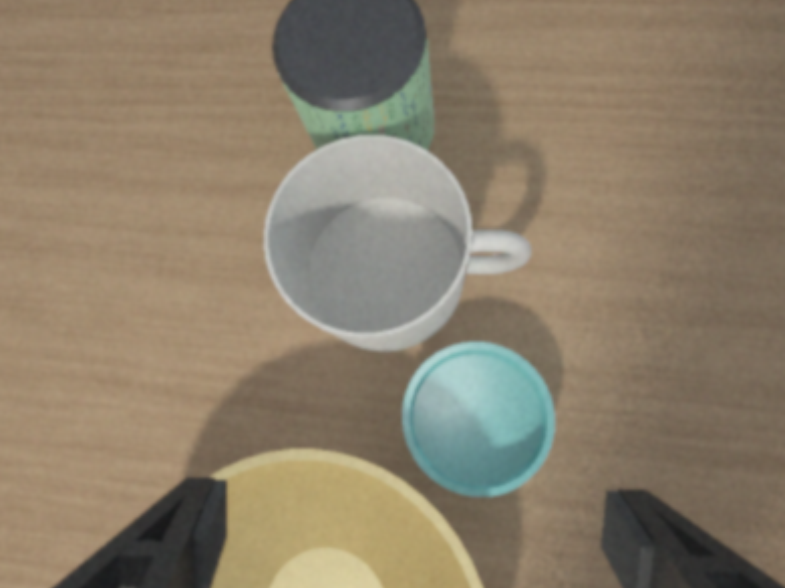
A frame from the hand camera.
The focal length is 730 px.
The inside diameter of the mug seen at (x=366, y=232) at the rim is 9.4 cm.
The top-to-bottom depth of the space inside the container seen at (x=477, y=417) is 2.5 cm.
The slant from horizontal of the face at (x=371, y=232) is 0°.
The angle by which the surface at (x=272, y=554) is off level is 43°.
